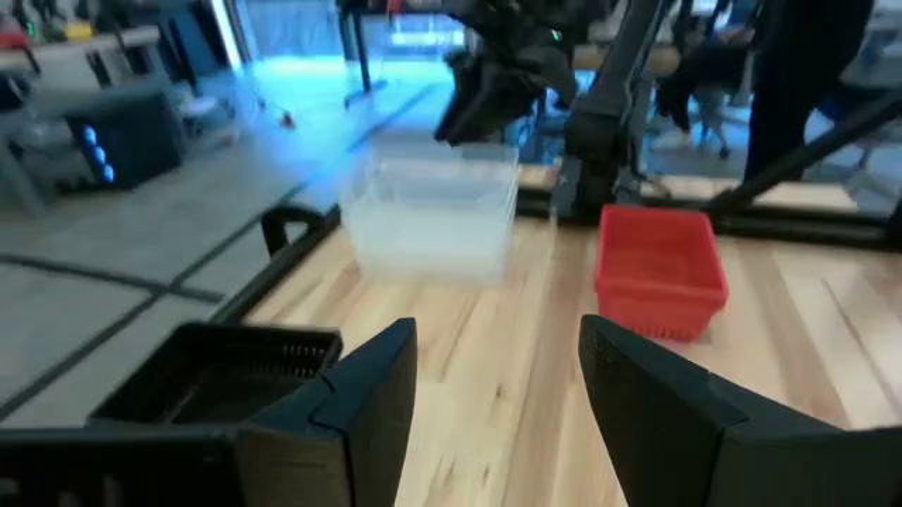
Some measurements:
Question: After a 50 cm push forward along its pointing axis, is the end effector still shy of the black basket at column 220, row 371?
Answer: No

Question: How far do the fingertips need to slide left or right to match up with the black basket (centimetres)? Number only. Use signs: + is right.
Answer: -22.9

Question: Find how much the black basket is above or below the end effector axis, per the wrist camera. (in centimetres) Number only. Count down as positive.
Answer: +18.7

